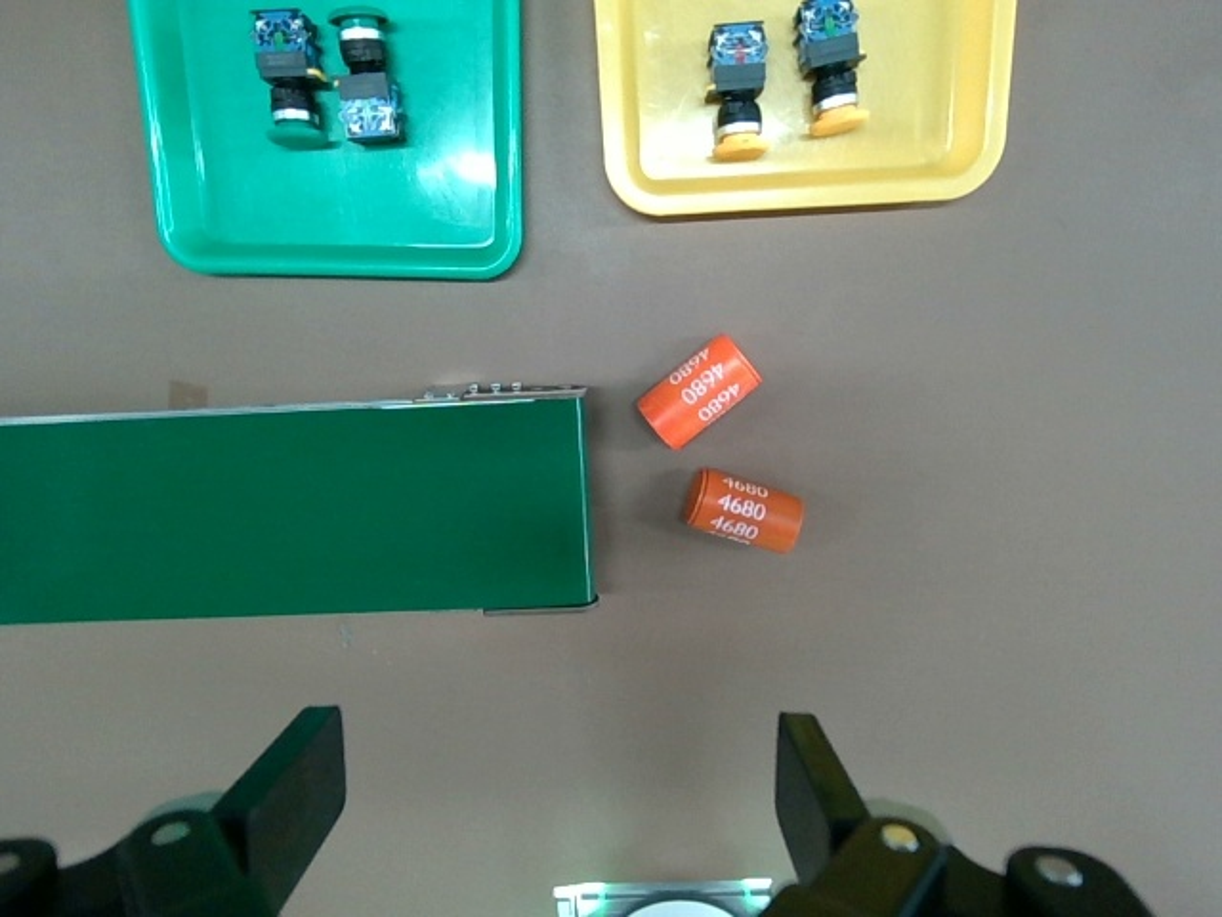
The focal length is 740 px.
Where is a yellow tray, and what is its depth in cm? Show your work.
Pixel: (648, 182)
Opposite edges: (602, 108), (1007, 108)
Size in the image = 1007 - 602 = 405 px
Physical size ≈ 26.7 cm
Depth = focal length · physical size / size in the image = 740 · 26.7 / 405 = 48.8 cm
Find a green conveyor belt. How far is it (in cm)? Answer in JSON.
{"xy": [287, 507], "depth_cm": 51.0}
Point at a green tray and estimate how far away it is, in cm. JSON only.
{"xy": [170, 230], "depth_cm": 51.1}
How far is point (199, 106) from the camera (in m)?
0.510
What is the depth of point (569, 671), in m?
0.615
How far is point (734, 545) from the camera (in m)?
0.585
